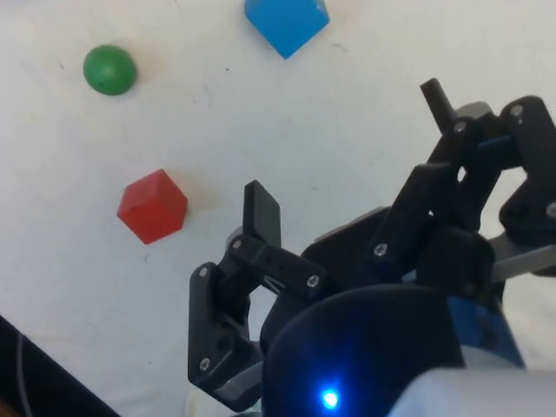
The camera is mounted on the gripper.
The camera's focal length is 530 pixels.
estimated width of the red cube near (154, 206): 6.8 centimeters
camera range to the red cube near (154, 206): 53.6 centimeters
